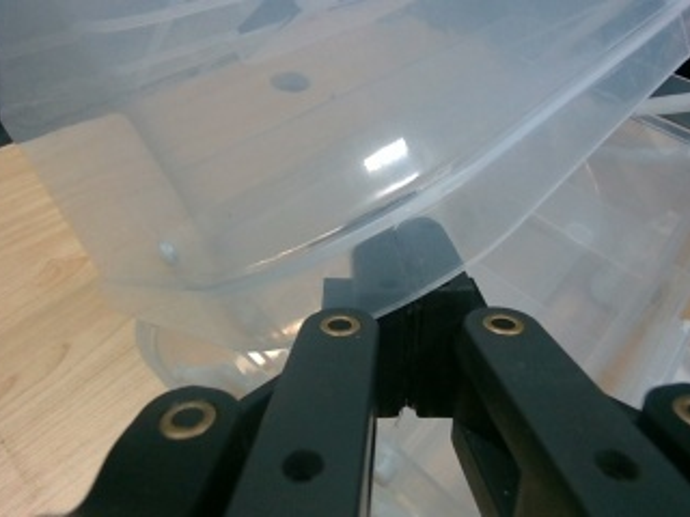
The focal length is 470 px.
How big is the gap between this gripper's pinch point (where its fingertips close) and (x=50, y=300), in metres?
0.312

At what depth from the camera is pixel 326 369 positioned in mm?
67

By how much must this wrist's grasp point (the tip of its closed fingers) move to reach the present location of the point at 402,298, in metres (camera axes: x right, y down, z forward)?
(-0.002, 0.000, -0.025)

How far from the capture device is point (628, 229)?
1.274ft

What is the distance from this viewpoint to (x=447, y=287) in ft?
0.289

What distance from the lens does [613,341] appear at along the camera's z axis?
321mm

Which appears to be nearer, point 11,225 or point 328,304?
point 328,304

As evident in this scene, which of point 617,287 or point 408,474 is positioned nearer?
point 408,474

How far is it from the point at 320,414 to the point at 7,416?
11.96 inches

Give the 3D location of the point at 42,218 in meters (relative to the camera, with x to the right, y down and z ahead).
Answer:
(-0.246, -0.032, 0.385)

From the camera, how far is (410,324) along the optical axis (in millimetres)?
89

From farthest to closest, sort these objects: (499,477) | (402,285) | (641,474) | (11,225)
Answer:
(11,225), (402,285), (499,477), (641,474)

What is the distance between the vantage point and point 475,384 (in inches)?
2.82

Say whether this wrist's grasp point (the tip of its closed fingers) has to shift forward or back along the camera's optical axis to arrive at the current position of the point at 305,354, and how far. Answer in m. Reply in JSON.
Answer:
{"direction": "back", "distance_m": 0.043}

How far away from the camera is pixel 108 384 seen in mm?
294

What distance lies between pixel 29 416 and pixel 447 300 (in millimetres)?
294

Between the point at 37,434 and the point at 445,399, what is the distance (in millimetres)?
280

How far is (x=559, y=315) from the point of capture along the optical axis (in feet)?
1.052

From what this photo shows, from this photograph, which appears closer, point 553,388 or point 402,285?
point 553,388

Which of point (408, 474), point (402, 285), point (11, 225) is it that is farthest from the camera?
point (11, 225)

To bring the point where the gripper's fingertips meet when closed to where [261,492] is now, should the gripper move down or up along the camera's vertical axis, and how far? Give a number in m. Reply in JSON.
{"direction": "down", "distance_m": 0.016}

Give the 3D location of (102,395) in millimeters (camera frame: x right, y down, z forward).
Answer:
(-149, 84, 290)

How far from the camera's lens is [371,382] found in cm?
6.4

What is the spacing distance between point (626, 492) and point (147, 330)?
1.051 ft

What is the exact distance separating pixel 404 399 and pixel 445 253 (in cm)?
3.0

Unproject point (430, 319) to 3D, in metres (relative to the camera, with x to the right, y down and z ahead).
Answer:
(0.016, 0.012, 0.087)

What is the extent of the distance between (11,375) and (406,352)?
12.08 inches
